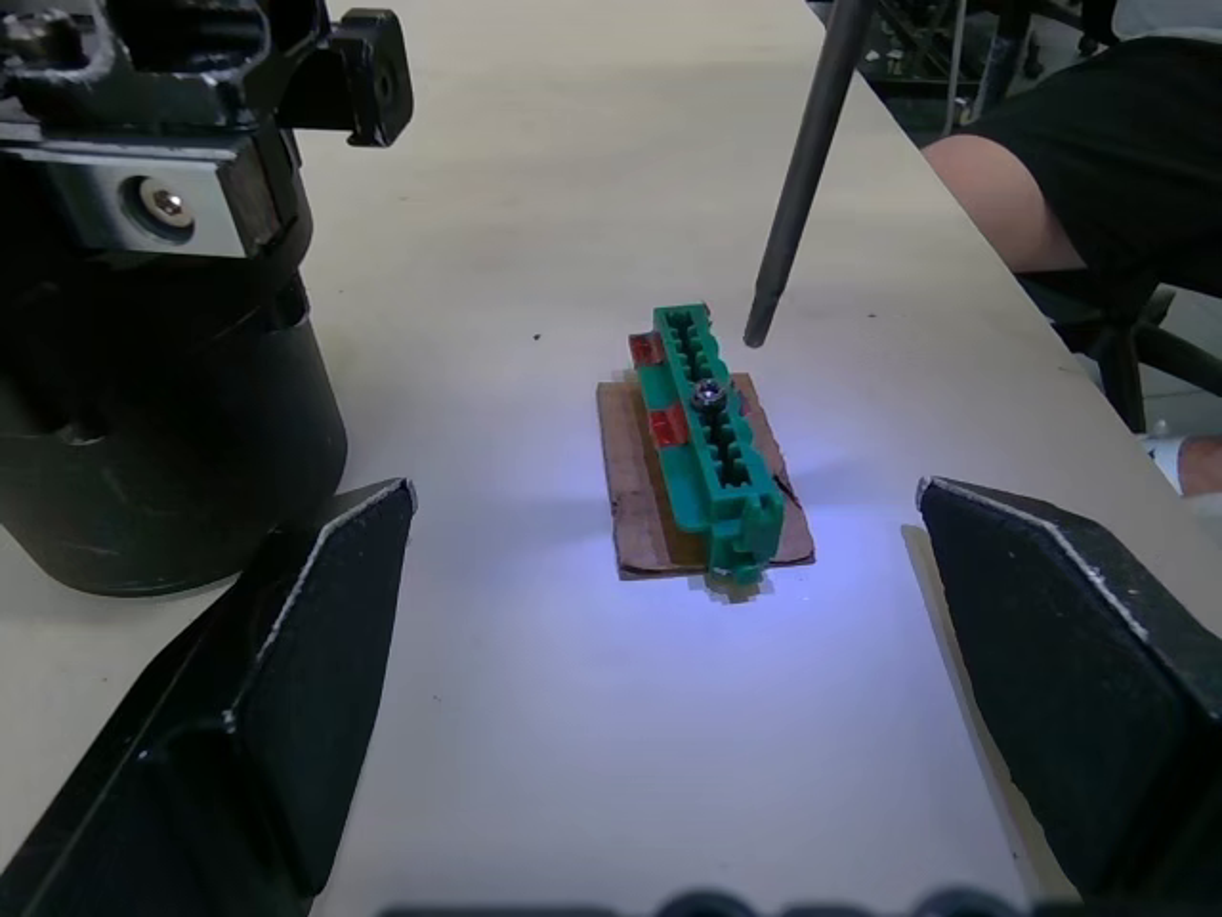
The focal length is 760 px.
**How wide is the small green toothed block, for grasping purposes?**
1.3 cm

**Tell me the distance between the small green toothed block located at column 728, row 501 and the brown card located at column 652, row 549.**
1.6 cm

